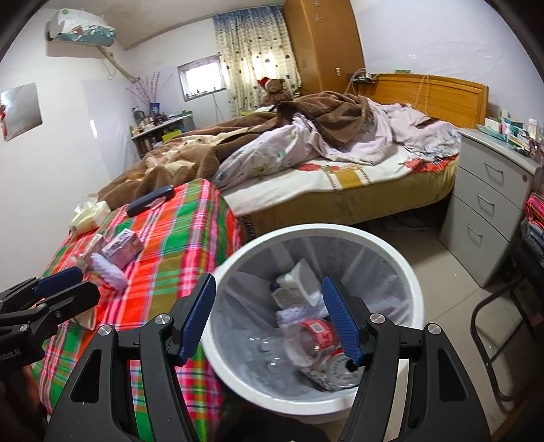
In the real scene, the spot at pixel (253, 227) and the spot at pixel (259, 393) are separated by 22.2 inches, point to point.
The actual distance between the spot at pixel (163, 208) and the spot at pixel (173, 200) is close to 1.4 inches.
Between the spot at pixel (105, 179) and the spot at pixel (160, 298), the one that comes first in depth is the spot at pixel (160, 298).
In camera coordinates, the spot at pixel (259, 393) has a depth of 5.1 inches.
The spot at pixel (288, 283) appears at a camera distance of 11.1 inches.
